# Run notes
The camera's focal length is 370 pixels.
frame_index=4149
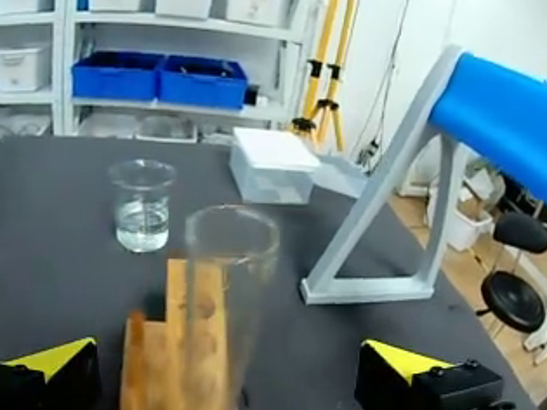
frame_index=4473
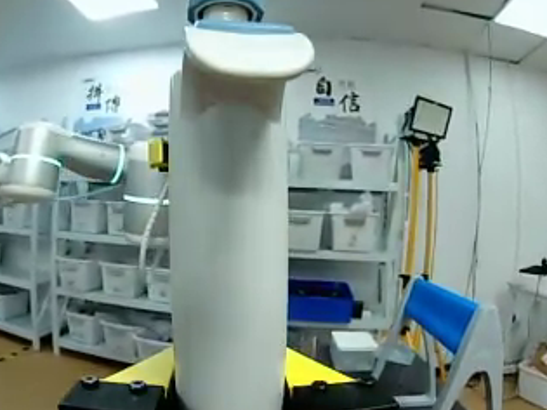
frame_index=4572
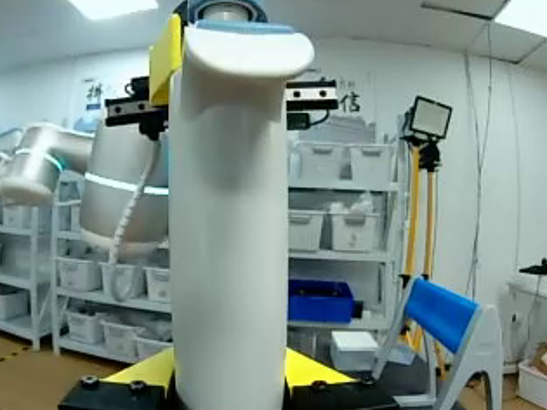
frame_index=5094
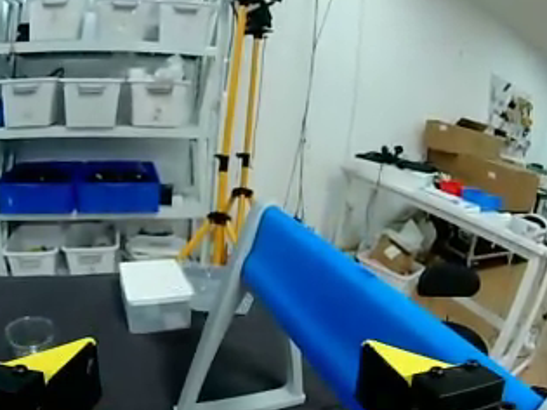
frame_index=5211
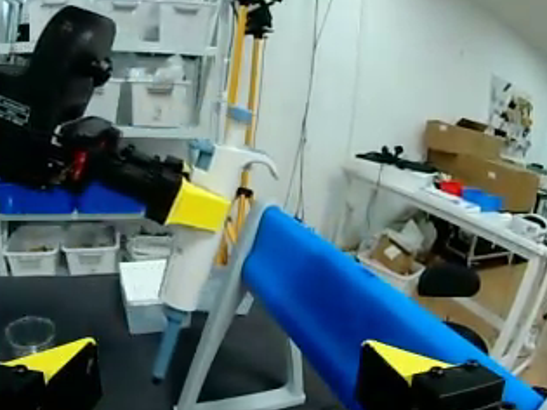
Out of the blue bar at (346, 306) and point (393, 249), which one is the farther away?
point (393, 249)
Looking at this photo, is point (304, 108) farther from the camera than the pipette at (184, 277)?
yes
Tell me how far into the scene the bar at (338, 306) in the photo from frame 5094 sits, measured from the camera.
21 centimeters
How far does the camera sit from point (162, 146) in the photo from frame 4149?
63 centimeters
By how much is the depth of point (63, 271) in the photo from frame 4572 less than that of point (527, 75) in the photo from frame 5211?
153 centimeters
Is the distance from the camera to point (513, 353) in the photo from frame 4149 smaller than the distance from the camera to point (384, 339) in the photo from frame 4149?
no
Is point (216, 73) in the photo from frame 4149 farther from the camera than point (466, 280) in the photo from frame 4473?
no
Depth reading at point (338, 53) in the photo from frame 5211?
260 centimeters
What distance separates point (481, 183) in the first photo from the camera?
247 centimeters
